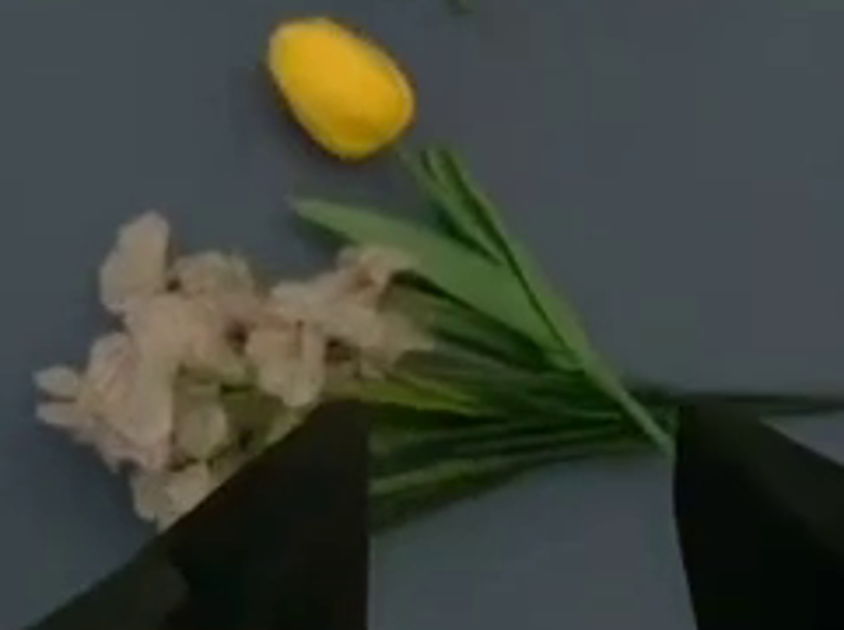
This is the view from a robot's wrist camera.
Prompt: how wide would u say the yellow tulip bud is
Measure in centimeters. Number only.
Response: 3.2

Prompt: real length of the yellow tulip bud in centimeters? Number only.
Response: 4.8

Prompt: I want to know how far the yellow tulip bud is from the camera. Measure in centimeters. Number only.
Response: 34.3

